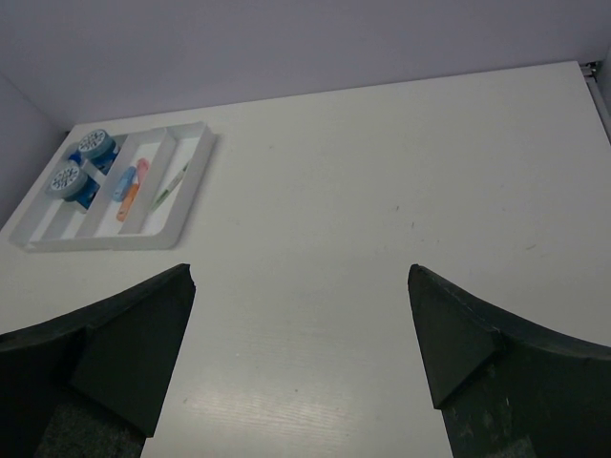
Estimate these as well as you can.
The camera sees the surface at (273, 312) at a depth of 50.6 cm.
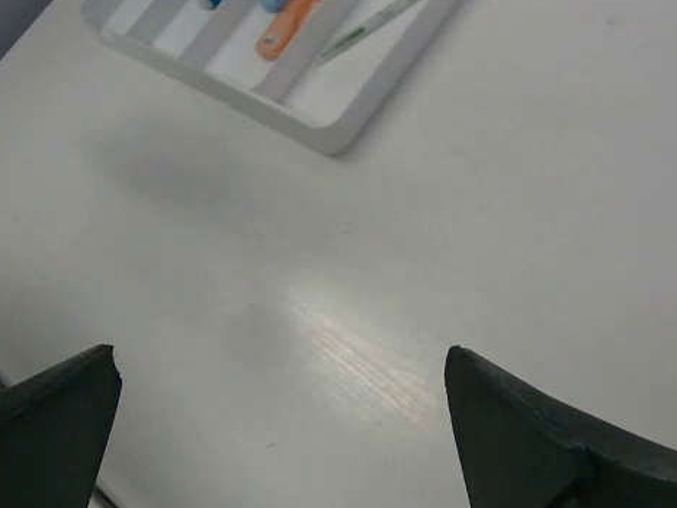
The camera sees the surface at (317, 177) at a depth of 49.8 cm.
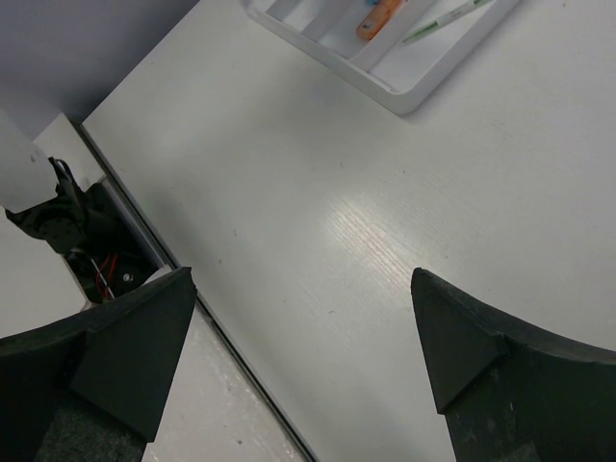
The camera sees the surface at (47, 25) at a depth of 57.2 cm.
